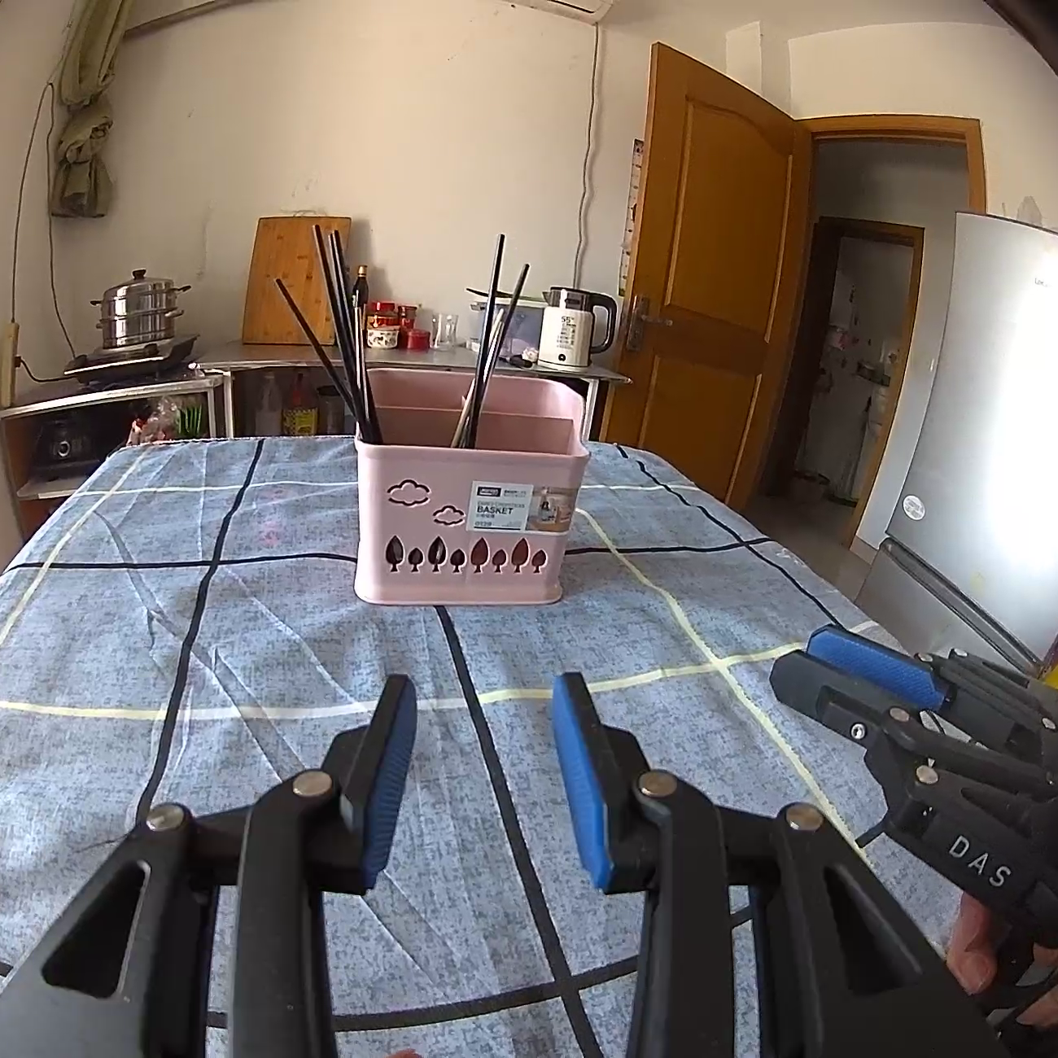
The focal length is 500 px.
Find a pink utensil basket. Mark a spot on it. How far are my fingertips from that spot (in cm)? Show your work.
Where the fingertips would meet: at (480, 690), depth: about 13.1 cm
Pink utensil basket: at (458, 526), depth: about 32.0 cm
Forward = object depth - fingertip depth = 32.0 - 13.1 = 18.9 cm
Right of the fingertips: about -1.4 cm
Down from the fingertips: about -5.5 cm
Straight-line distance = sqrt(forward^2 + right^2 + down^2) = sqrt(18.9^2 + (-1.4)^2 + (-5.5)^2) = 19.7 cm
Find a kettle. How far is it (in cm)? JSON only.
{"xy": [567, 347], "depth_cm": 128.7}
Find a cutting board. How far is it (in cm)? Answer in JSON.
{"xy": [282, 244], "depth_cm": 127.1}
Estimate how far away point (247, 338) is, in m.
1.368
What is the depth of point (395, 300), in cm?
149.9
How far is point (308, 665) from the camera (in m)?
0.267
